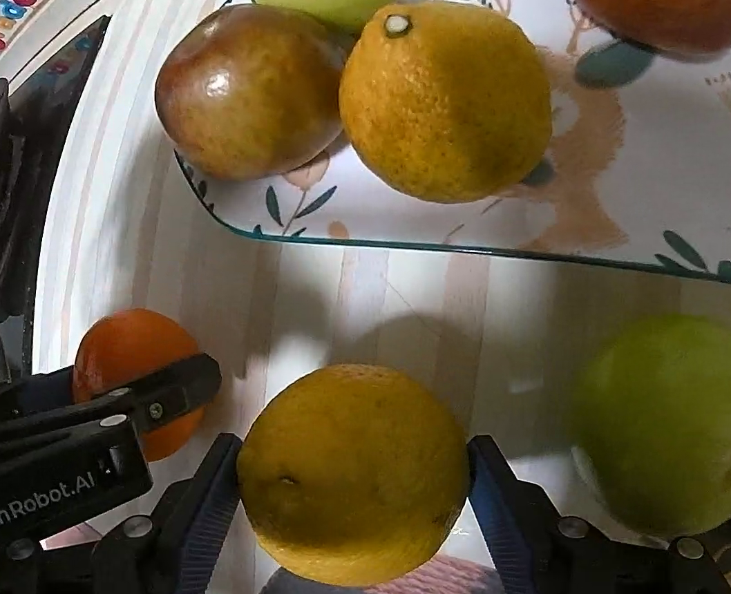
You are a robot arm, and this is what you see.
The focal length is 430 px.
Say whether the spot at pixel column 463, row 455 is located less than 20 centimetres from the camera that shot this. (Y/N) Y.
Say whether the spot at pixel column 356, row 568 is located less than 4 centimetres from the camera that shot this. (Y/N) N.
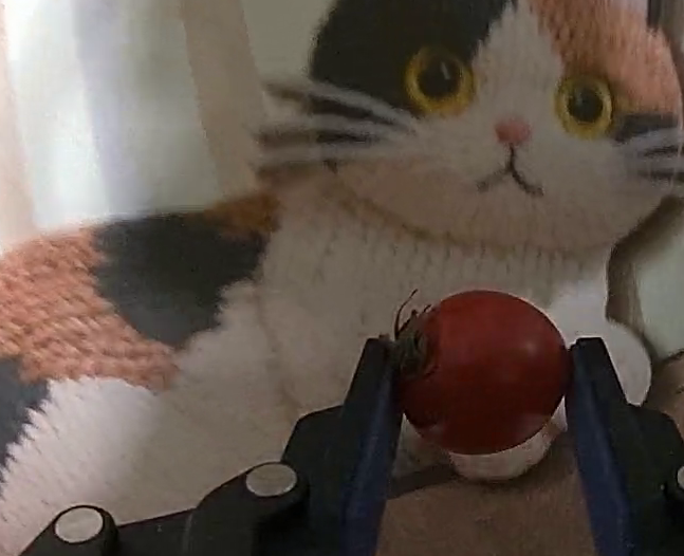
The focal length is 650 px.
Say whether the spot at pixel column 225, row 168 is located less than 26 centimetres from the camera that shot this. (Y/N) Y.
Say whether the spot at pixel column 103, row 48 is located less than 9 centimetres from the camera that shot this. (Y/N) N.
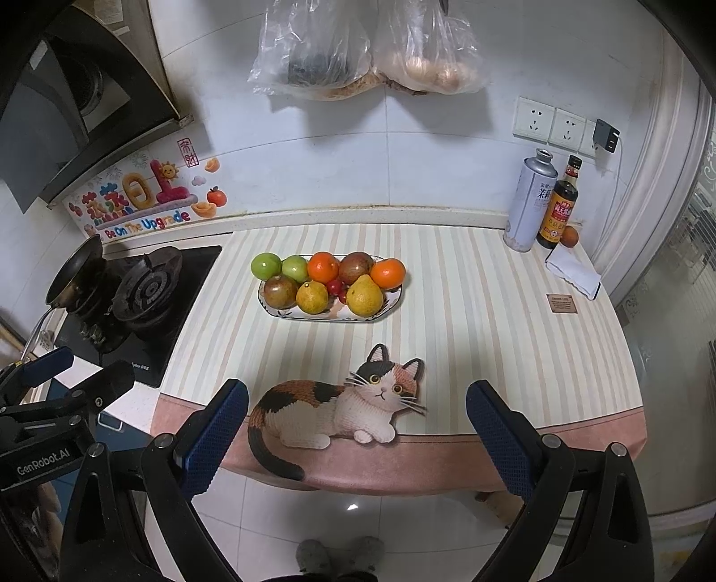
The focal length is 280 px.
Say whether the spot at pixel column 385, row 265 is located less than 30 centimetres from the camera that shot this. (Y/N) N.
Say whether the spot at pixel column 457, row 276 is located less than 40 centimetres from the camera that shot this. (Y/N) N.
